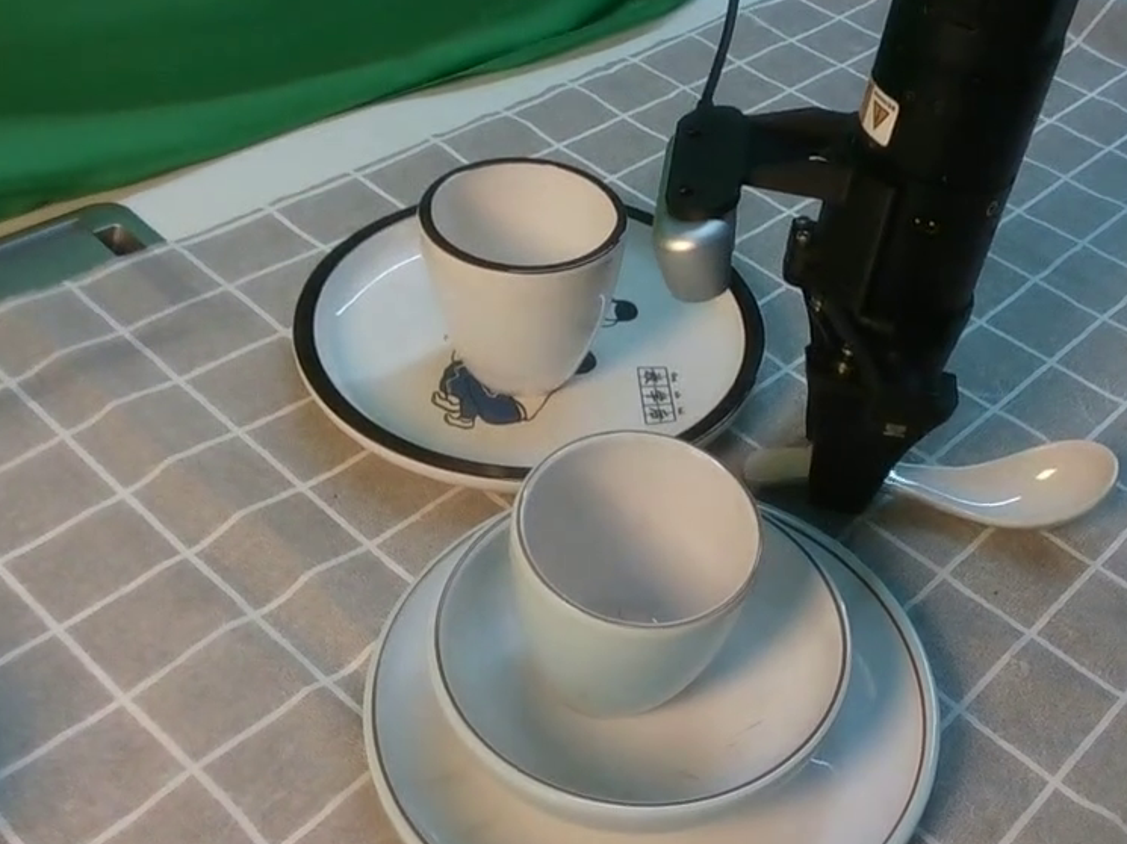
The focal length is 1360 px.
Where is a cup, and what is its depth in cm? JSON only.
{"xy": [634, 516], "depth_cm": 42.6}
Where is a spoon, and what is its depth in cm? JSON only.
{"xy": [1038, 486], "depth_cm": 53.8}
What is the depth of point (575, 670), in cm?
39.5
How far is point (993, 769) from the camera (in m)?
0.455
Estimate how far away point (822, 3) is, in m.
0.872
